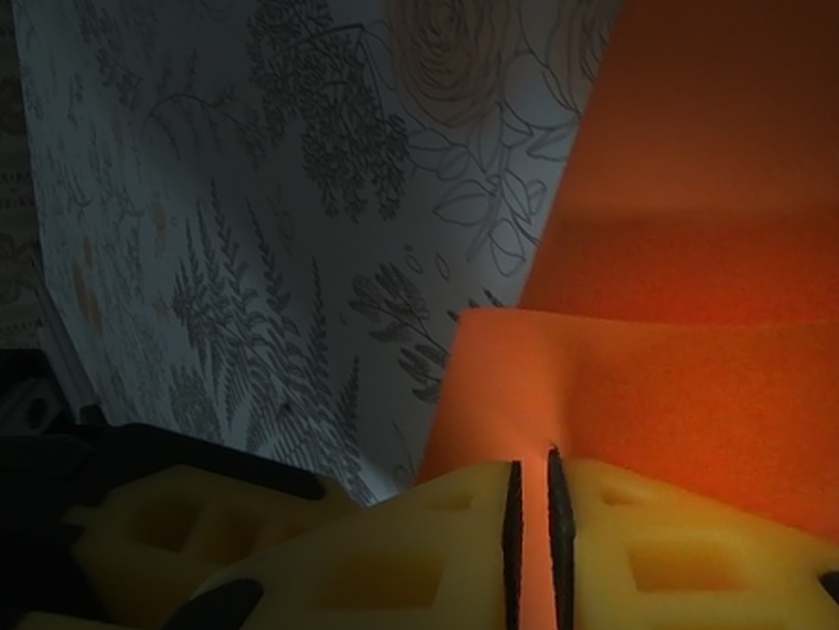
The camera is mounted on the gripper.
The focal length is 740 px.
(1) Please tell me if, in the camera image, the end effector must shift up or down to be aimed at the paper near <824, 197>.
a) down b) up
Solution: b)
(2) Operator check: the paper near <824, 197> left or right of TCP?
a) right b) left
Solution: a)
